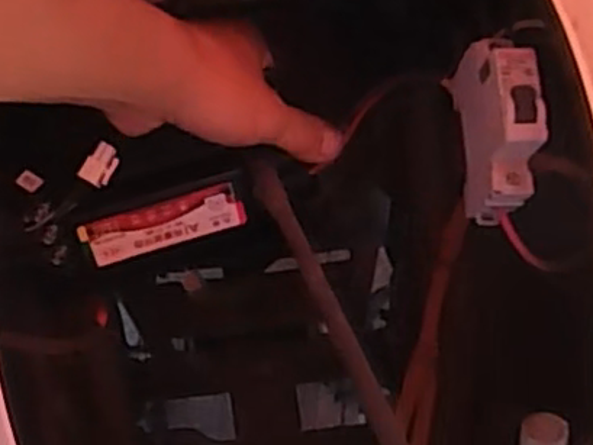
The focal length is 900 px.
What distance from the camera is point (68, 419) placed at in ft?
1.98

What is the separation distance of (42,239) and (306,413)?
33.4 cm

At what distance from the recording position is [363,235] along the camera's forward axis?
0.74 metres

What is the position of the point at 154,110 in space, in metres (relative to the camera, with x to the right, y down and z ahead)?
(-0.064, -0.050, 0.397)

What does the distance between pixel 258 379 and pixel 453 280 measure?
227mm

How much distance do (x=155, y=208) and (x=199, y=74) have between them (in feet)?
0.29

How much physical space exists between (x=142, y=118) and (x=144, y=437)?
0.37 metres

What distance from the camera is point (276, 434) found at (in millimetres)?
708

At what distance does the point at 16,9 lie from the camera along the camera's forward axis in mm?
271

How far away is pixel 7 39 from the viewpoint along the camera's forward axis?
0.27m

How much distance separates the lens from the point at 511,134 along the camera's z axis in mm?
394

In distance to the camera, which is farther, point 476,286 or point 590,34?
point 476,286

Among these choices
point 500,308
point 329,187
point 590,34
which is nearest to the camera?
point 590,34

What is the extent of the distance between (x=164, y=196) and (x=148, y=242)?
27 millimetres

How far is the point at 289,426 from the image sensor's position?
71.2cm

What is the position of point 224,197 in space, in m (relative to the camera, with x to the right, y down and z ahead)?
(-0.037, -0.013, 0.459)

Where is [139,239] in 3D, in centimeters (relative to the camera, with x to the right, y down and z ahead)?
(-8.1, 0.9, 46.1)

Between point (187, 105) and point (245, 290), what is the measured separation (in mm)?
393

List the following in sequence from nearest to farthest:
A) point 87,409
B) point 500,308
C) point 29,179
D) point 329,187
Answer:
point 29,179 → point 500,308 → point 87,409 → point 329,187

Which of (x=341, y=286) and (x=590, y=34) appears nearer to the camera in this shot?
(x=590, y=34)

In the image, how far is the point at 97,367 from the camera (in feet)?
2.15

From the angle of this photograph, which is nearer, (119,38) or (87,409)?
(119,38)

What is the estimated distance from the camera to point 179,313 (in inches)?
30.17
